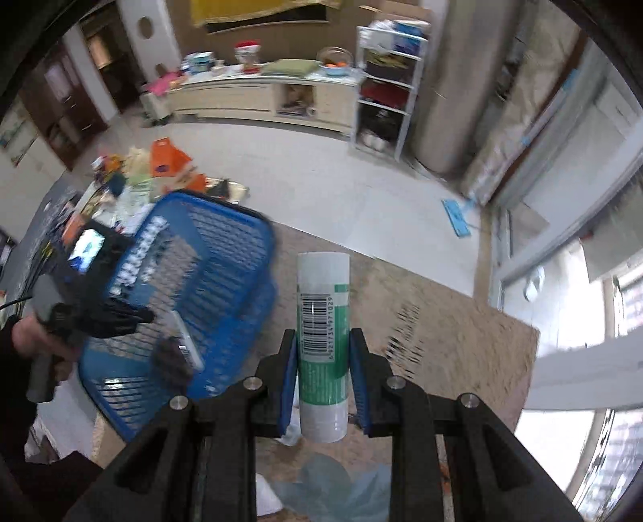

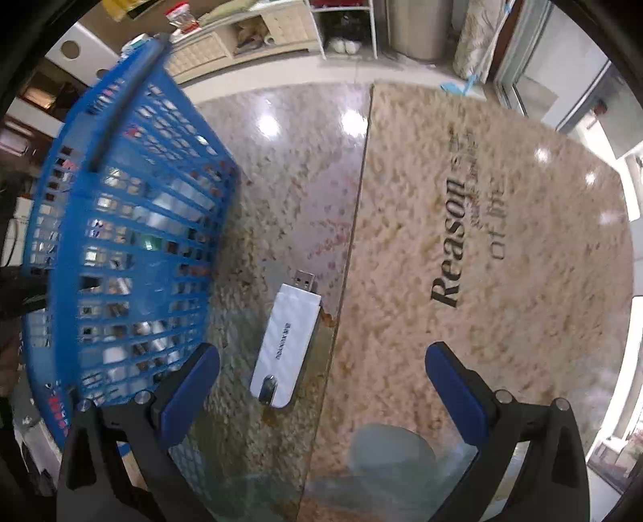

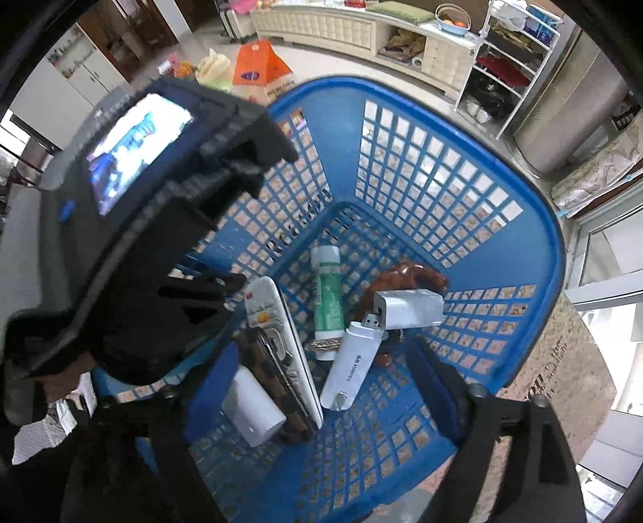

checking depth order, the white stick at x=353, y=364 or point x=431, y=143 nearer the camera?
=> point x=431, y=143
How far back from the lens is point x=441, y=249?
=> about 192 mm
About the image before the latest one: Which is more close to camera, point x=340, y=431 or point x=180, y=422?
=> point x=180, y=422
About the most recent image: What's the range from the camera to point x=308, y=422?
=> about 177 mm
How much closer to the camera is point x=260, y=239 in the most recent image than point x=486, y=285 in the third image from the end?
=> 889 mm
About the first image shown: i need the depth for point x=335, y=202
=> about 1302 mm
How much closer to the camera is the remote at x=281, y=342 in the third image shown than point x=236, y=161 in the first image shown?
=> 1256 mm
